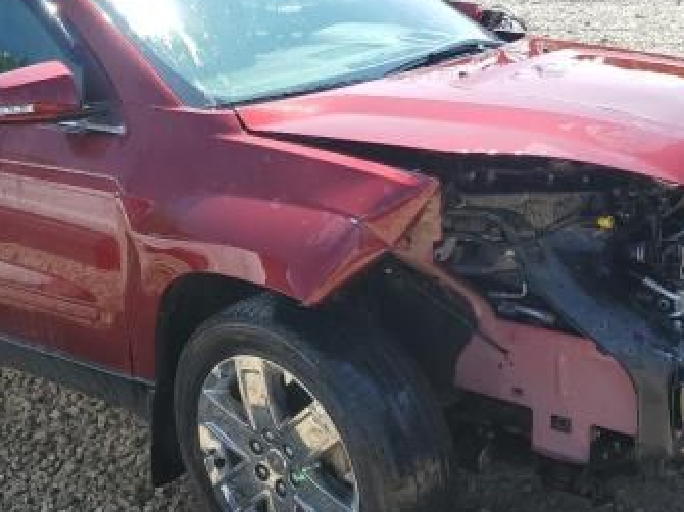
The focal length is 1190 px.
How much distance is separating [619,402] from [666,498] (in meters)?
1.04

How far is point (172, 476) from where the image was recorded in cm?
354

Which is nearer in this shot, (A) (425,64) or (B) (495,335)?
(B) (495,335)

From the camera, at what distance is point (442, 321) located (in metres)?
3.19

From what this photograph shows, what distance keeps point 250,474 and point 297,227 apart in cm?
79

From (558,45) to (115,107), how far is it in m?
1.64

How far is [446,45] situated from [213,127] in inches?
44.2

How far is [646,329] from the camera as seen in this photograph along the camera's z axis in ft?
9.70

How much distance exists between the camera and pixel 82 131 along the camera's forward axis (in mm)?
3380

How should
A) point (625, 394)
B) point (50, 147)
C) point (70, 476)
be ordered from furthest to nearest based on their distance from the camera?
point (70, 476), point (50, 147), point (625, 394)

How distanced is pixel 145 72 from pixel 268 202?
2.05 feet

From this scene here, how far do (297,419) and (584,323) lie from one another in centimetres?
77

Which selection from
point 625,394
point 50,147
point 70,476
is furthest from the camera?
point 70,476

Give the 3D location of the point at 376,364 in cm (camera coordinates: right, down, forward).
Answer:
(9, 27, 300)

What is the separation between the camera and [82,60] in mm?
3422

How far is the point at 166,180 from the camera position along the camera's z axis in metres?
3.20

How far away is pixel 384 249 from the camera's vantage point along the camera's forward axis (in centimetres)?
282

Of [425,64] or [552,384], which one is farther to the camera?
[425,64]

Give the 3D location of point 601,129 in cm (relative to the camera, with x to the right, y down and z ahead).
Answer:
(62, -30, 292)

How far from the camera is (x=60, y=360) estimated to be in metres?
3.70

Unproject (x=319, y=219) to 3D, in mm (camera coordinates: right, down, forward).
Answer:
(-55, -89, 2874)

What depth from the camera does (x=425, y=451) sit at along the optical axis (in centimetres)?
298

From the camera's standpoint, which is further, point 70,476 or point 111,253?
point 70,476
